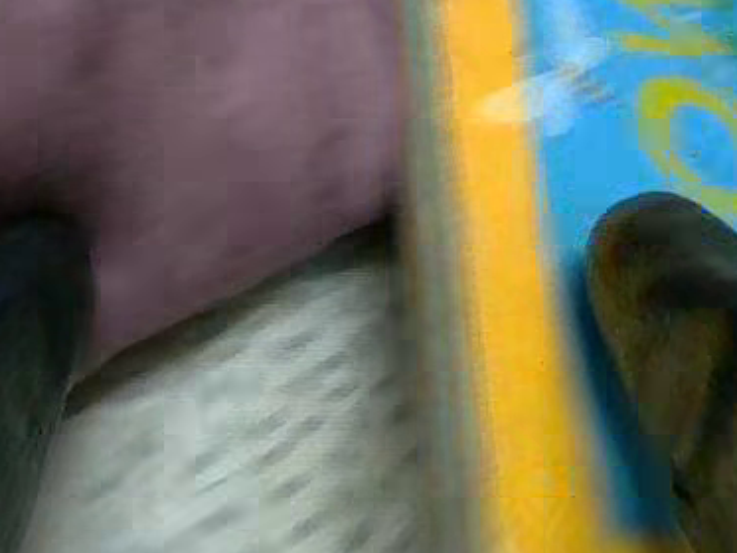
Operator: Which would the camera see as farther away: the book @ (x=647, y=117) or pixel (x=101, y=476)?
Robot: the book @ (x=647, y=117)
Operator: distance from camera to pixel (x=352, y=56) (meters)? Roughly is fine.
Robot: around 0.11 m
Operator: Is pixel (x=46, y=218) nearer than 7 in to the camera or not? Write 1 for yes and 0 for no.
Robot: 1
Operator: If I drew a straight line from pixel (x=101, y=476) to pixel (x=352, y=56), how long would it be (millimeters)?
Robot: around 65 mm
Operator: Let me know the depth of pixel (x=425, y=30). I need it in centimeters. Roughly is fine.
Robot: around 12 cm
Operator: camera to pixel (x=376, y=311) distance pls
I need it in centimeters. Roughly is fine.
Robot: around 12 cm
